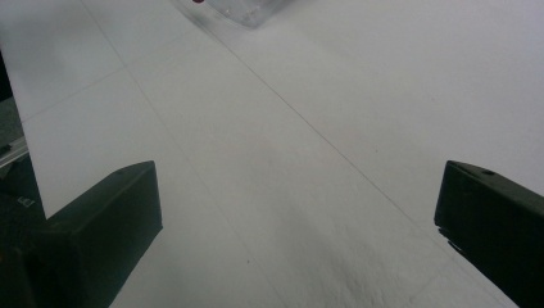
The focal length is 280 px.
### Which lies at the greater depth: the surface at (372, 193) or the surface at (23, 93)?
surface at (23, 93)

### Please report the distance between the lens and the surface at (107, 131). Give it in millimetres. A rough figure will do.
240

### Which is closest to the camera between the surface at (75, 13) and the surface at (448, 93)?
surface at (448, 93)

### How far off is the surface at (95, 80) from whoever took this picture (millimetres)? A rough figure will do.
275

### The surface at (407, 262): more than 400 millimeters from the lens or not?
no

